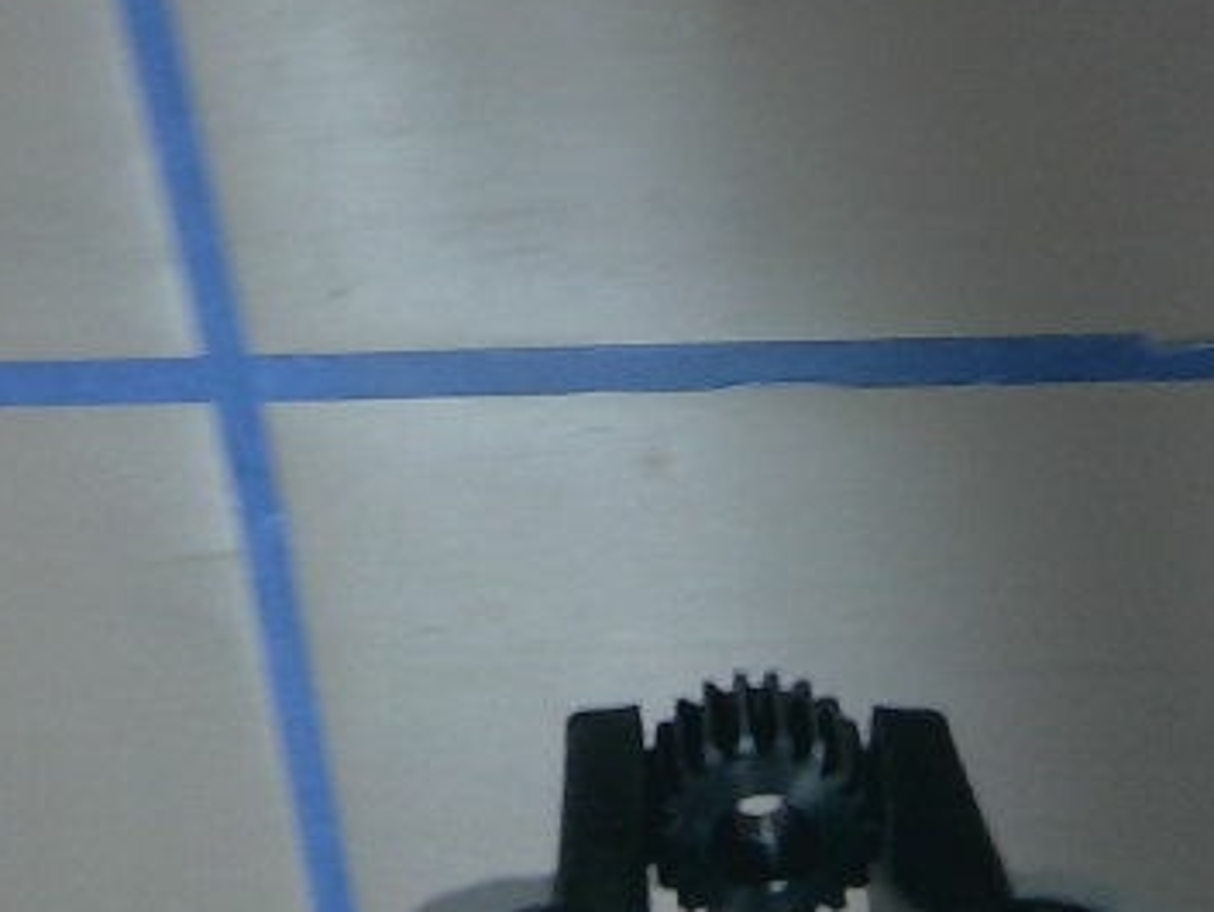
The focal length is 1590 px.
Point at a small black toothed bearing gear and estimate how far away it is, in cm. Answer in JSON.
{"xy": [765, 789], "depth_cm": 14.2}
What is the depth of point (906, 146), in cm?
27.6
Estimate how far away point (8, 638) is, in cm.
32.2
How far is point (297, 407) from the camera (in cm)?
30.0
